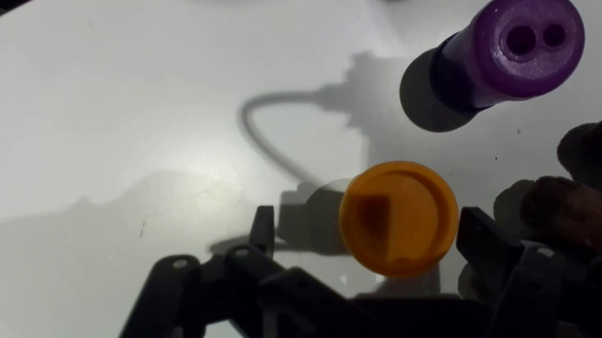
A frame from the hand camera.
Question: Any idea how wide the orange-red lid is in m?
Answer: 0.054

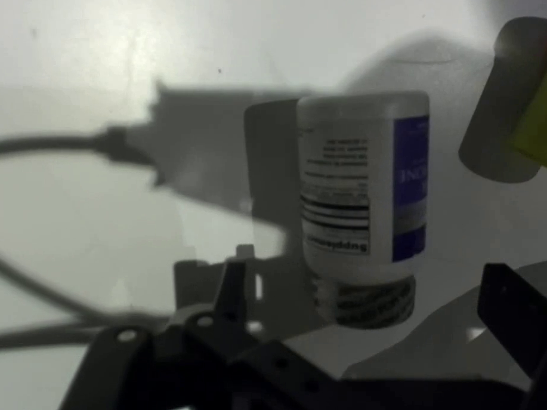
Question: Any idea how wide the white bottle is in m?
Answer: 0.045

